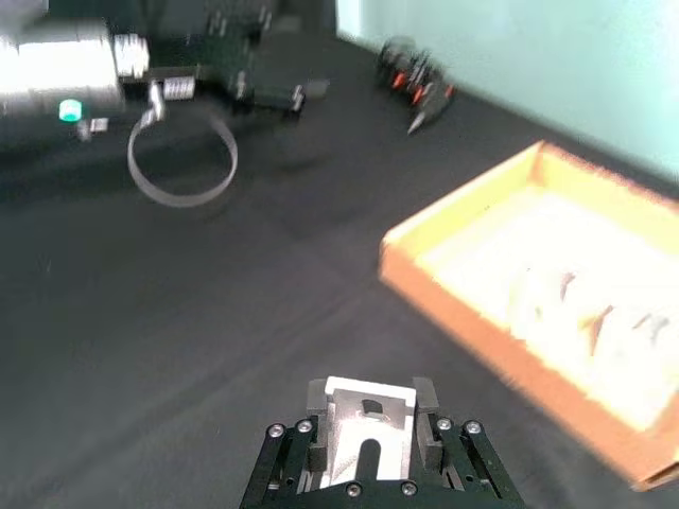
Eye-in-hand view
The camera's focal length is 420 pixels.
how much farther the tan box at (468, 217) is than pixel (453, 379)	9.9 centimeters
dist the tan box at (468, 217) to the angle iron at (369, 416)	23.6 centimeters
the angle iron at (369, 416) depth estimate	16.8 centimeters
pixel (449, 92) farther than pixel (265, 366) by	24.5 centimeters
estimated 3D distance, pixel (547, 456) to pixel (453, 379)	6.3 centimeters
